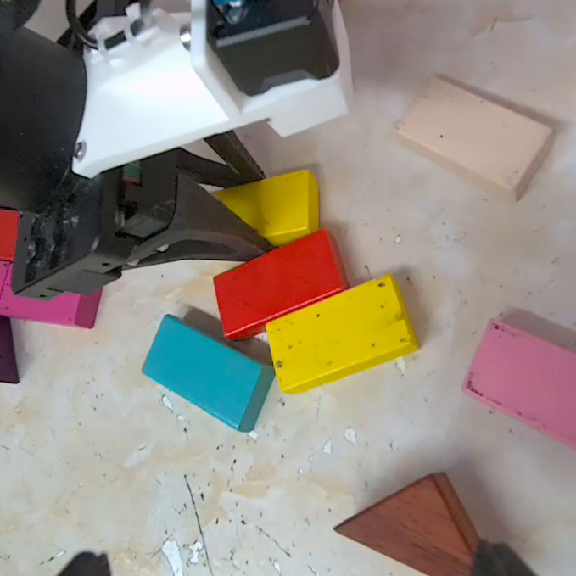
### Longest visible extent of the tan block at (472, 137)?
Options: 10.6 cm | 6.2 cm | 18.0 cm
6.2 cm

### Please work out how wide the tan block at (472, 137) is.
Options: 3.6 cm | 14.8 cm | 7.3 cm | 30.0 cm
3.6 cm

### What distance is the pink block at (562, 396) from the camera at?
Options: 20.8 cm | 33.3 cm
20.8 cm

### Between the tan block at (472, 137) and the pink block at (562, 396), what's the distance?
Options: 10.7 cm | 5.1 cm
10.7 cm

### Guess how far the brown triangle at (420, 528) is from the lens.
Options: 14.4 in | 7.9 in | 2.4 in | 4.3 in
7.9 in

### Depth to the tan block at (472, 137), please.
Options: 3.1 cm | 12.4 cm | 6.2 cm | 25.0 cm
25.0 cm

